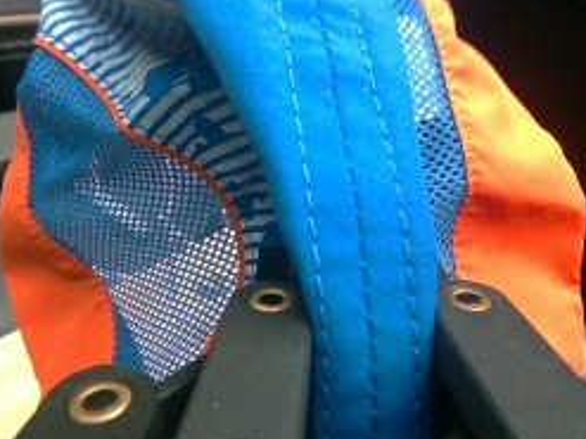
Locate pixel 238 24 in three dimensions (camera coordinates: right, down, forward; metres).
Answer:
(-0.009, -0.031, 0.081)

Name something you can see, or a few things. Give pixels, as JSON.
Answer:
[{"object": "cap", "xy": [264, 155]}]

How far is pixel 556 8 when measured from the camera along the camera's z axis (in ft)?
3.240

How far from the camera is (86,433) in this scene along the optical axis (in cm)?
5.5

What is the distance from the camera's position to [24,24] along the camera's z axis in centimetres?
107.8

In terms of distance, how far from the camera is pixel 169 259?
0.108 m

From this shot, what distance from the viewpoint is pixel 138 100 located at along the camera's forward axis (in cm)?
10.7

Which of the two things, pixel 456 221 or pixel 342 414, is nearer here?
pixel 342 414

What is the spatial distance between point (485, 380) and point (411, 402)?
0.054ft

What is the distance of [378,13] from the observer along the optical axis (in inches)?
3.24

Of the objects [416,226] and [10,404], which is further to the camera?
[10,404]

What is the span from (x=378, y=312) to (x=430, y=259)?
11 millimetres

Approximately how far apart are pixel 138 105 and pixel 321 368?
6.7 centimetres

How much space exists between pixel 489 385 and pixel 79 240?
0.092m

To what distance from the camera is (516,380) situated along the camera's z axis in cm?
6.2

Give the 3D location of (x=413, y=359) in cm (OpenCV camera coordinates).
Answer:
(1.8, 2.0, 7.5)

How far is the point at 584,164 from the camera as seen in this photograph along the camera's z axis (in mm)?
1075

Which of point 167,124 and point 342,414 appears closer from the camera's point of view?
point 342,414
